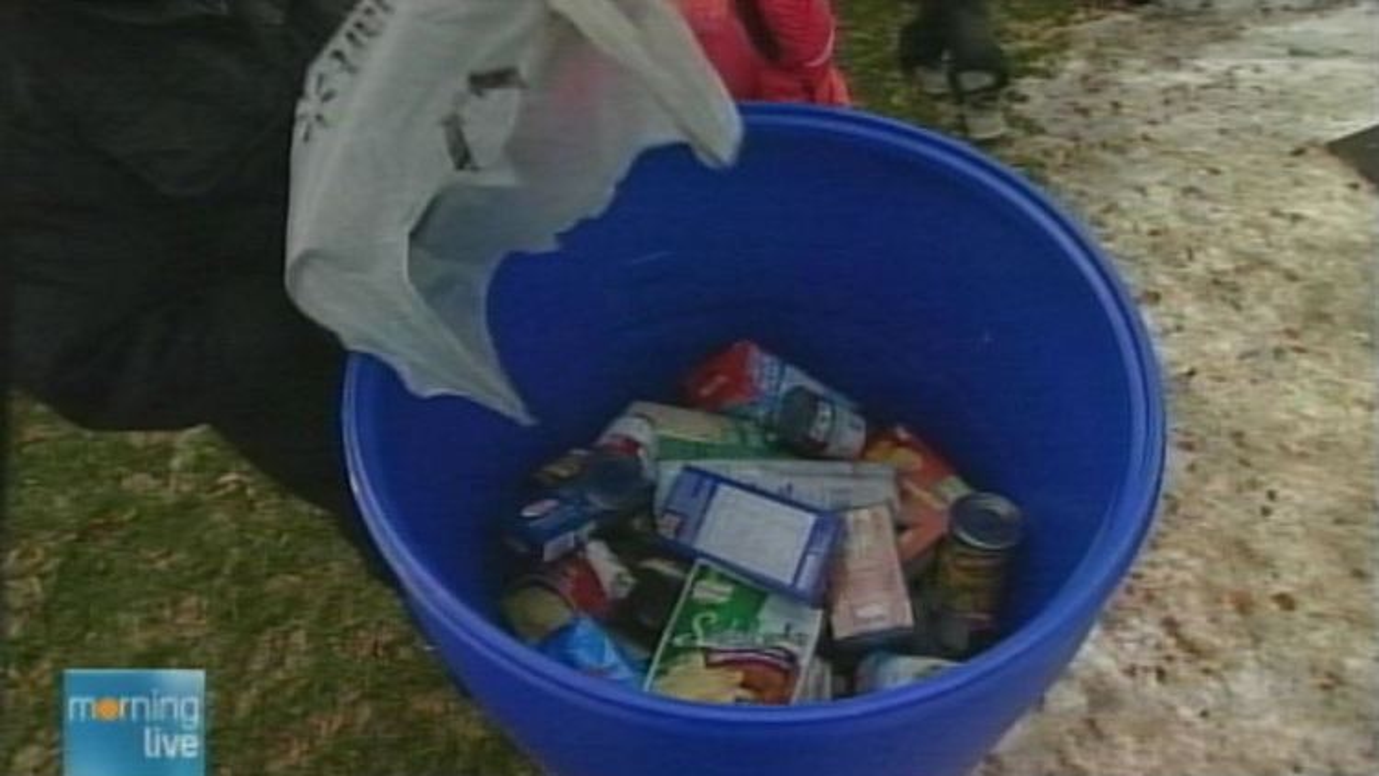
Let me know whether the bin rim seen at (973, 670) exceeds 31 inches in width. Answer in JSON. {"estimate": false}
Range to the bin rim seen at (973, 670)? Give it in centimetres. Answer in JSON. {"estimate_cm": 193.1}
